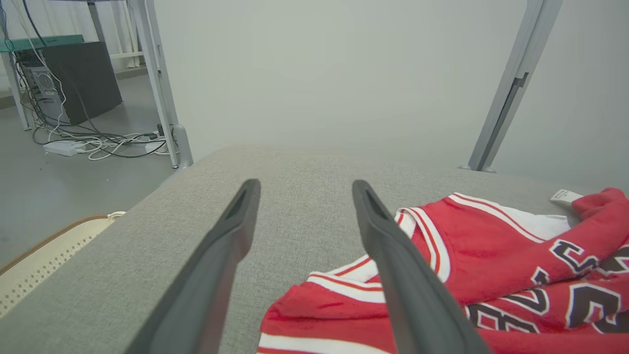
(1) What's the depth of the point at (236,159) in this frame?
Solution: about 41.9 centimetres
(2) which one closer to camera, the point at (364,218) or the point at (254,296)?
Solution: the point at (364,218)
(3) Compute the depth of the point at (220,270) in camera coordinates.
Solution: about 6.6 centimetres
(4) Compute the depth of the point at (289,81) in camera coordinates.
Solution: about 68.4 centimetres
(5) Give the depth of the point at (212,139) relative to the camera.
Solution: about 85.3 centimetres
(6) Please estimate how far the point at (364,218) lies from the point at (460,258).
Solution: about 19.8 centimetres
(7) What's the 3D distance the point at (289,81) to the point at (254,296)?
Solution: about 60.6 centimetres
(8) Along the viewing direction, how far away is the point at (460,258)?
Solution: about 22.7 centimetres
